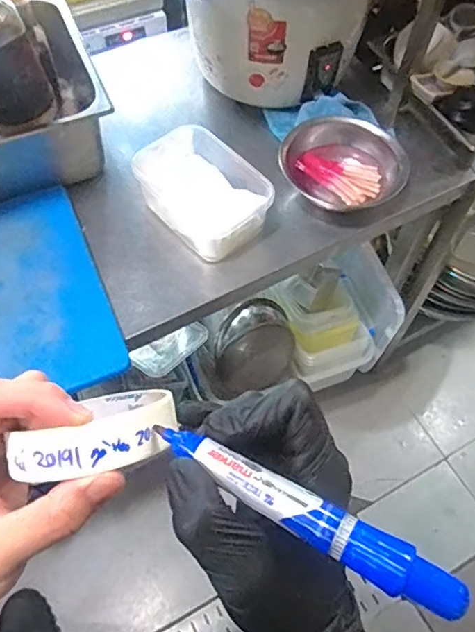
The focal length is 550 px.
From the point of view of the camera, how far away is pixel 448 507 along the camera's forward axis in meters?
1.44

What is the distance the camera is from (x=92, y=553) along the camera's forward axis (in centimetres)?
135.7

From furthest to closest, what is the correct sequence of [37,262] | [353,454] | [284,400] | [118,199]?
[353,454]
[118,199]
[37,262]
[284,400]

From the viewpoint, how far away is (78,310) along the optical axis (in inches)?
30.34

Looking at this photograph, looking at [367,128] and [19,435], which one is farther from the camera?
[367,128]

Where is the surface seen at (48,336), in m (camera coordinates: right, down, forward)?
(-0.258, 0.028, 0.745)

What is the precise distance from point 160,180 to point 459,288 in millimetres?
812

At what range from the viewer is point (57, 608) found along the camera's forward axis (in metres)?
1.30

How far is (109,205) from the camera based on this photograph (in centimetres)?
87.0

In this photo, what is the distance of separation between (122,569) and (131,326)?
2.791 feet

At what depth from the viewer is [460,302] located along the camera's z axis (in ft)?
4.39

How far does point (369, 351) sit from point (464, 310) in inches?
11.68

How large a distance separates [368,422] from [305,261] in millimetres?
832

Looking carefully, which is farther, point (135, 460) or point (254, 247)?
point (254, 247)

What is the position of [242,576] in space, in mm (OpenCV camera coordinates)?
(2, 108, 230)

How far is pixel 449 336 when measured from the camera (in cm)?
167.6

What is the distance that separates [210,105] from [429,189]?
422 mm

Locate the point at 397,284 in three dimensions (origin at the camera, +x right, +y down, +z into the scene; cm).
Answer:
(34.4, -6.9, 117.9)

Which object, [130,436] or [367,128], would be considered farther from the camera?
[367,128]

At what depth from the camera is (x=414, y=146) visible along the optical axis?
3.308 ft

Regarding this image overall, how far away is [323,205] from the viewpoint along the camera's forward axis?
2.823 feet

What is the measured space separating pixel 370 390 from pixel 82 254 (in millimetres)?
1056

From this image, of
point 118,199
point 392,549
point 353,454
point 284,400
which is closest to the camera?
point 392,549
